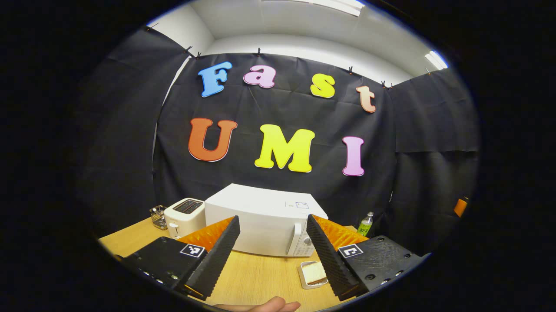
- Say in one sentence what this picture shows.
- A wide-angle view past two gripper jaws shows a white boxy appliance and a few smaller items on a wooden table, with a black curtain behind.
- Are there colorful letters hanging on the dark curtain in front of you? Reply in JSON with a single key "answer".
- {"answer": "yes"}
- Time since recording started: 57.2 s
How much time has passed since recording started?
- 57.2 s
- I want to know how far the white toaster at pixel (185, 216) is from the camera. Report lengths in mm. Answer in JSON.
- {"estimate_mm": 361}
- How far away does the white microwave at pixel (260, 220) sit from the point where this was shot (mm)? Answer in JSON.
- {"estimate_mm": 369}
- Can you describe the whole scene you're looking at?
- I see a wooden table backed by black curtains, with big colorful letters spelling "Fast UMI" hung on them. A white boxy appliance sits in the middle of the table, with a smaller white appliance to its left and a bottle with a green label to its right. My black and orange gripper jaws reach in from the bottom, and part of a person's hand shows at the lower edge.
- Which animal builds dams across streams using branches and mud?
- The beaver
